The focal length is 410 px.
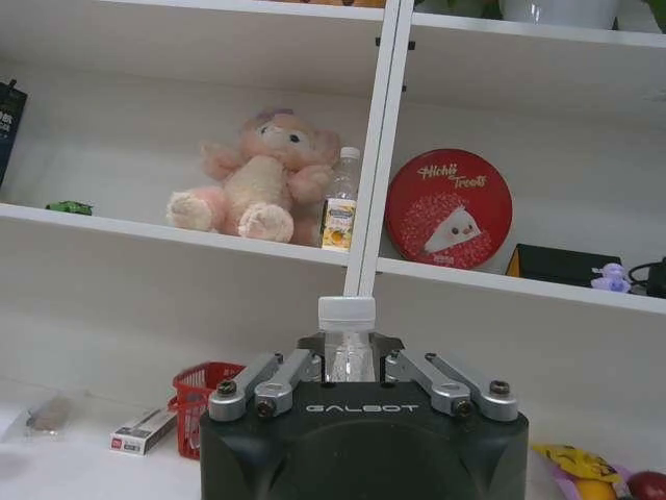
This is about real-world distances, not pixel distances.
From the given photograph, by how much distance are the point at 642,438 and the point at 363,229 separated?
2.097 feet

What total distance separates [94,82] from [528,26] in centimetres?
83.6

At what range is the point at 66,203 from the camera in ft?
2.191

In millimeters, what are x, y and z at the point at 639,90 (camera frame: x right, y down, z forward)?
(488, -256, 631)

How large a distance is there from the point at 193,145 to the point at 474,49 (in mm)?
553

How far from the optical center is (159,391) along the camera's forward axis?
2.628ft

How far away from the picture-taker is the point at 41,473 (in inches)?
20.89

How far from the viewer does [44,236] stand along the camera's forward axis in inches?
33.42

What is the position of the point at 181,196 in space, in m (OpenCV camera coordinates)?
(-0.213, -0.084, 0.594)

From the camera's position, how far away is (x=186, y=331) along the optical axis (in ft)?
2.637

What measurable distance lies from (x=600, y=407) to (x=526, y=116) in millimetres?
551

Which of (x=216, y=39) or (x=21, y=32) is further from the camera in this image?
(x=21, y=32)

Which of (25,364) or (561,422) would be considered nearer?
(561,422)

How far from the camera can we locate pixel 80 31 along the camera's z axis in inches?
27.75

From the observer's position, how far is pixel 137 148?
84.6 centimetres

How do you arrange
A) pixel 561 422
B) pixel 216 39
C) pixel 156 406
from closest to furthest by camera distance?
pixel 216 39 → pixel 561 422 → pixel 156 406

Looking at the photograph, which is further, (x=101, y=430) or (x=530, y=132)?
(x=530, y=132)

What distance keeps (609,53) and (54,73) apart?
103.6cm

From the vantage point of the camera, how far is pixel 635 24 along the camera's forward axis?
0.658m

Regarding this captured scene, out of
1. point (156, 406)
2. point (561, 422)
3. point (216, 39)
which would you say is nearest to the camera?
point (216, 39)

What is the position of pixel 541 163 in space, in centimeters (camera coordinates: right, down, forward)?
(40.3, -17.1, 76.3)

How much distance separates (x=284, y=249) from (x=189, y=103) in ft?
1.558

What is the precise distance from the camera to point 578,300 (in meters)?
0.515
